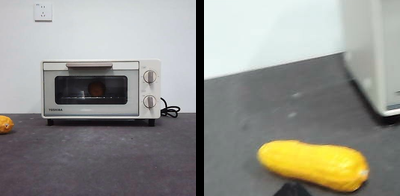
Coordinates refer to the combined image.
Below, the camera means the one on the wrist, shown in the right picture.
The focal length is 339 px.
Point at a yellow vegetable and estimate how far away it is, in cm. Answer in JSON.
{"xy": [313, 165], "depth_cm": 35.2}
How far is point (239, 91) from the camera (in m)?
0.663
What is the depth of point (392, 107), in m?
0.428
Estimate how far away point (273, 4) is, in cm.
71.1
